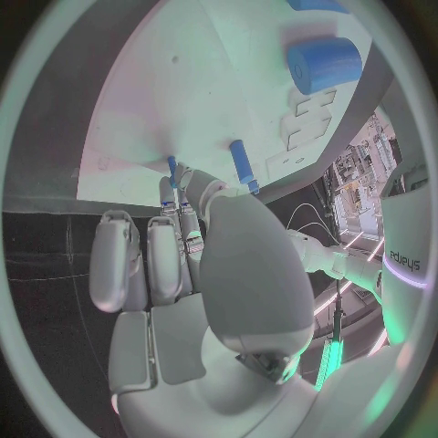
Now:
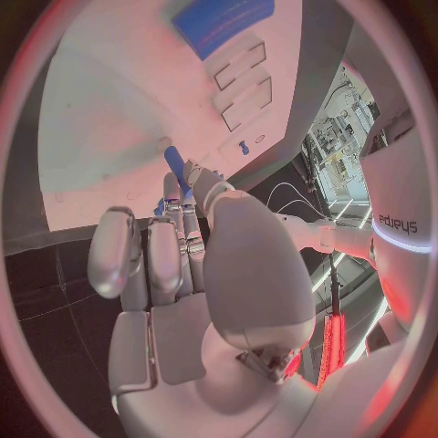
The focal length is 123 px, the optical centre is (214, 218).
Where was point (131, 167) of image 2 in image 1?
[193, 155]
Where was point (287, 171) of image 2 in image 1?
[308, 192]
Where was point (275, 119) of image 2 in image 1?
[315, 146]
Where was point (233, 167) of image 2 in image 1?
[269, 179]
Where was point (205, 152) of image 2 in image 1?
[256, 161]
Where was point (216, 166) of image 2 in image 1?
[258, 175]
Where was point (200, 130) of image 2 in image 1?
[262, 142]
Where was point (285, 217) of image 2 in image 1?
[305, 237]
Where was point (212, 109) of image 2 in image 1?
[278, 126]
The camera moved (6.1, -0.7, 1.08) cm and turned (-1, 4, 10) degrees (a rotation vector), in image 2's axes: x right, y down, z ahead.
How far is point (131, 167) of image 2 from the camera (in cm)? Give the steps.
In image 1: (193, 155)
Lens distortion: too large to triangulate
Depth by eye ~ 13.6 cm
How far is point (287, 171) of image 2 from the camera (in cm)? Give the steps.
In image 1: (308, 192)
Lens distortion: too large to triangulate
Depth by eye ~ 66.5 cm
